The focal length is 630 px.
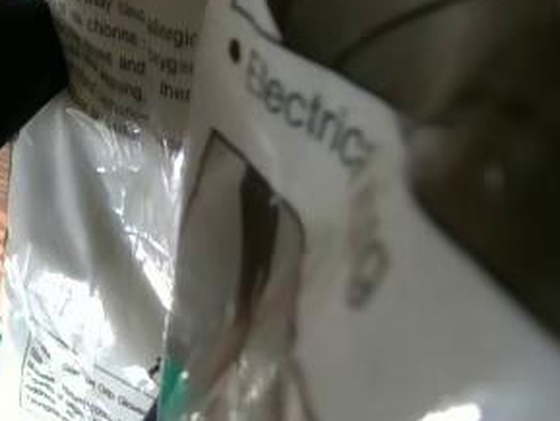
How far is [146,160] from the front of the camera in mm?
92

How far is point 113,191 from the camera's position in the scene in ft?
0.32

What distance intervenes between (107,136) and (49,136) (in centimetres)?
1.2

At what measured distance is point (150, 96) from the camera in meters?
0.09

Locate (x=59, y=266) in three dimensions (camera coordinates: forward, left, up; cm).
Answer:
(10.9, 3.9, -1.0)

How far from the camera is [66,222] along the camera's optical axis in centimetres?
10.4

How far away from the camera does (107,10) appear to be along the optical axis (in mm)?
84

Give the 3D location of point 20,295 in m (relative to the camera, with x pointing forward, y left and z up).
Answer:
(0.116, 0.049, -0.016)

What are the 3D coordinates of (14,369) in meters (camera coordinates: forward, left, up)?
(0.125, 0.054, -0.032)

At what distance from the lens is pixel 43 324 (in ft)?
0.38

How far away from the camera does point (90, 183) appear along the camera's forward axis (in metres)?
0.10

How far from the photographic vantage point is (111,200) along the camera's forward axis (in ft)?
0.32

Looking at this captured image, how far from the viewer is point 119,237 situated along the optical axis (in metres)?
0.10
